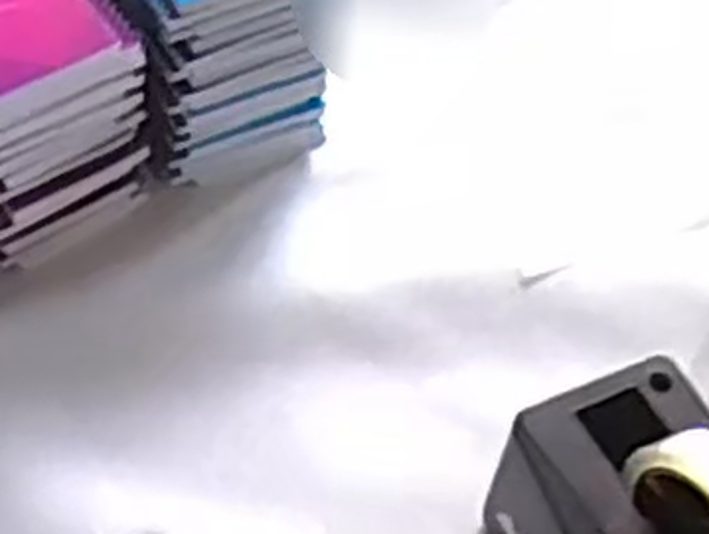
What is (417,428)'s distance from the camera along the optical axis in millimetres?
635

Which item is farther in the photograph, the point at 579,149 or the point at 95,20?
the point at 579,149

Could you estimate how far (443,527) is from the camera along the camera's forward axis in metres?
0.608

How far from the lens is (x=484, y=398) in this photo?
0.647m

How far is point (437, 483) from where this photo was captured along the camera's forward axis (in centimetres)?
62.0

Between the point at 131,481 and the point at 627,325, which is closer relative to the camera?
the point at 131,481

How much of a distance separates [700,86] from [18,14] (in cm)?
41.0

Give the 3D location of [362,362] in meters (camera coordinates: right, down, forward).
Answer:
(0.004, 0.047, 0.657)

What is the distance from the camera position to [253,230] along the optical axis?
70.9cm

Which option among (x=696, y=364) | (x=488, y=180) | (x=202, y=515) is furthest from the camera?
(x=488, y=180)

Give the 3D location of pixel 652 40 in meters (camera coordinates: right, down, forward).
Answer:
(0.179, -0.137, 0.833)

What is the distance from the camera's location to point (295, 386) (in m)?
0.649

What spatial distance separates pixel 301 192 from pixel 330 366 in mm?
118

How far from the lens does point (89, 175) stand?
0.683 meters

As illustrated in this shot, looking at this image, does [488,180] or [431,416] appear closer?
[431,416]

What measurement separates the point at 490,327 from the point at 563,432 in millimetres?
133

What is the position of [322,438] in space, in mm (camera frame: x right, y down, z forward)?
(-15, 82, 632)

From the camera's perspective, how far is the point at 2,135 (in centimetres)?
61.0

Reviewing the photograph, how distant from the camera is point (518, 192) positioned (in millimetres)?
761

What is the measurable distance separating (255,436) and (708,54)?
0.380m

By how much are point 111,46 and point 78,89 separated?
0.026 metres

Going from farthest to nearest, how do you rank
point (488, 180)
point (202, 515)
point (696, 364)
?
point (488, 180) > point (696, 364) > point (202, 515)

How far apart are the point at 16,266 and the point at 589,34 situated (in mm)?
383
